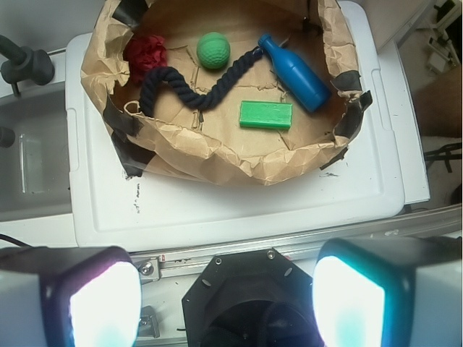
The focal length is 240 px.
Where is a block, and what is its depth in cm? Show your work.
Pixel: (267, 115)
Endpoints: (239, 113), (291, 116)
Apparent size = √((291 - 239)² + (116 - 113)²) = 52 px
Real size ≈ 6.1 cm
Distance from the camera = focal length × real size / apparent size = 240 × 6.1 / 52 = 28.2 cm
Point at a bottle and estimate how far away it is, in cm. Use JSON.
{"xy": [296, 72], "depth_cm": 27.2}
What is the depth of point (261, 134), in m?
0.297
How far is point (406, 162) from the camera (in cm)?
29.1
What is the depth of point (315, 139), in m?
0.289
